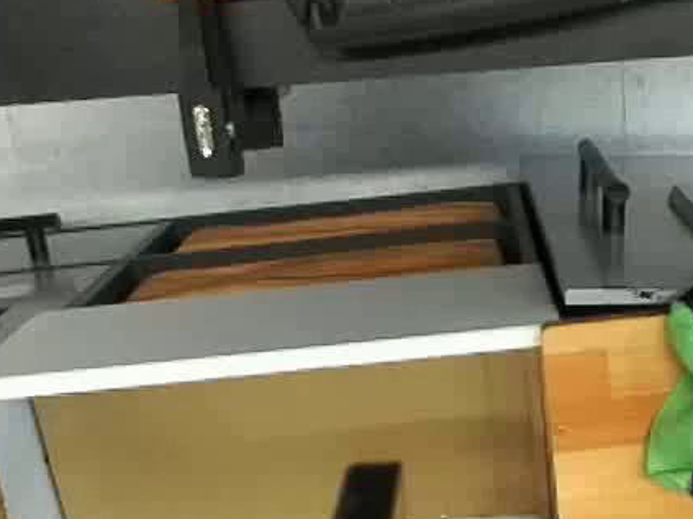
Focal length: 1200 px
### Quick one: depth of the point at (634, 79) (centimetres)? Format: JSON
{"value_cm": 113.1}

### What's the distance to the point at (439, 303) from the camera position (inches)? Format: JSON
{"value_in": 28.9}

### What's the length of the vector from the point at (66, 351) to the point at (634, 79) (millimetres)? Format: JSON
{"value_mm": 618}

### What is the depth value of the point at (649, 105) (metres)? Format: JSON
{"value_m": 1.134}

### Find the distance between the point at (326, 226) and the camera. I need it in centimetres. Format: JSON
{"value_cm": 107.0}

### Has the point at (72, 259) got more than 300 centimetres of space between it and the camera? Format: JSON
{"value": false}

